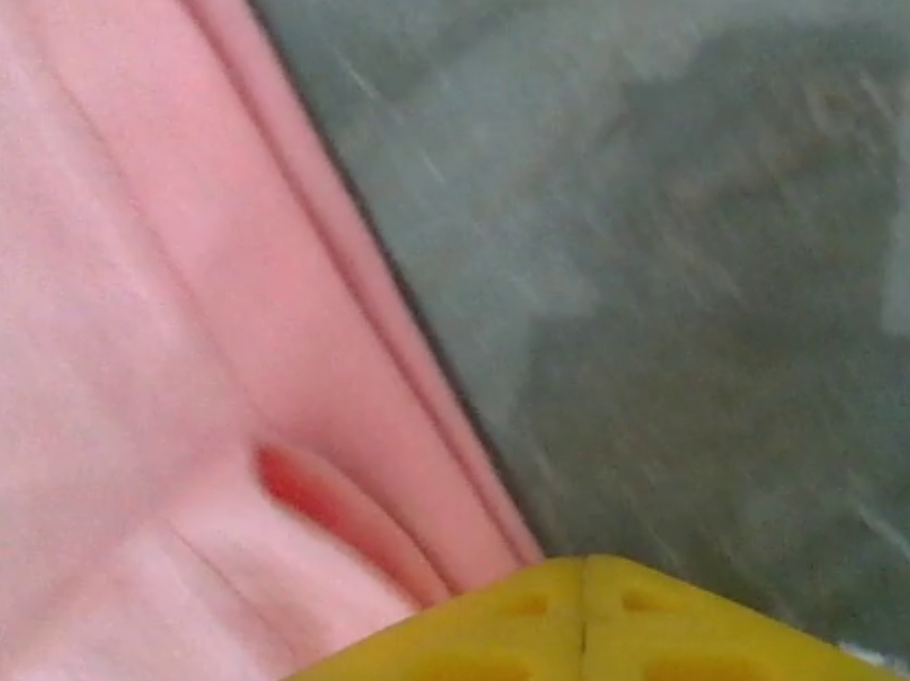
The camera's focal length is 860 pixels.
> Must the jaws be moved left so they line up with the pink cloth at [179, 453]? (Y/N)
Y.
